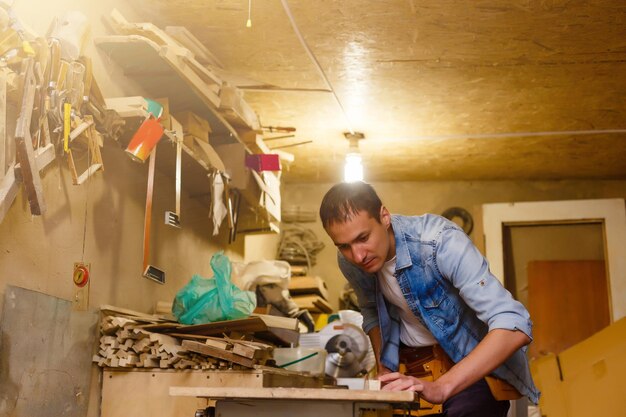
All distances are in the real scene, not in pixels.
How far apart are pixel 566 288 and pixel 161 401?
367 centimetres

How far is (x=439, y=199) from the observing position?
609 cm

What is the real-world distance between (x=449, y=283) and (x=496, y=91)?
7.23ft

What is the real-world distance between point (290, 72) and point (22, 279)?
6.73 feet

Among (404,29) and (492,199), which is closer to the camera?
(404,29)

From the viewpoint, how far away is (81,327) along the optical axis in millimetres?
2615

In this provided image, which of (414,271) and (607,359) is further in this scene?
(607,359)

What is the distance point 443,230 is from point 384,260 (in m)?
0.20

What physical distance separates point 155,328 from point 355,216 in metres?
1.11

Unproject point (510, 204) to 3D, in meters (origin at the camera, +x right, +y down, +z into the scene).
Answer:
(1.49, -0.03, 5.45)

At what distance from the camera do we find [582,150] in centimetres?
512

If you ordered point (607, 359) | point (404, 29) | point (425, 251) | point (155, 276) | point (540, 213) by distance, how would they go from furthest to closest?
1. point (540, 213)
2. point (607, 359)
3. point (404, 29)
4. point (155, 276)
5. point (425, 251)

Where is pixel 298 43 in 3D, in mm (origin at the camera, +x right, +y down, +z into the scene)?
(-71, -806, 3523)

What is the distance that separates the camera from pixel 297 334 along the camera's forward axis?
3754 mm

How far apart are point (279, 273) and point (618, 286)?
99.3 inches

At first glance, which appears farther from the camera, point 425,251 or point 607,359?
point 607,359

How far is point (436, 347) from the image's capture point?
2.33 metres

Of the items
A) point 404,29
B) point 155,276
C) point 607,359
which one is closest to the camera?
point 155,276

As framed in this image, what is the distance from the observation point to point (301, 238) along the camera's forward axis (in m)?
6.15

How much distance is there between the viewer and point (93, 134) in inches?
97.7

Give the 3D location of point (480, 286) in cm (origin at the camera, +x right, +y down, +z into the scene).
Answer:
(46, 22, 200)

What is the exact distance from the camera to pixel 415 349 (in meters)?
2.41

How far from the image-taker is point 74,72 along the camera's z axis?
7.80 ft
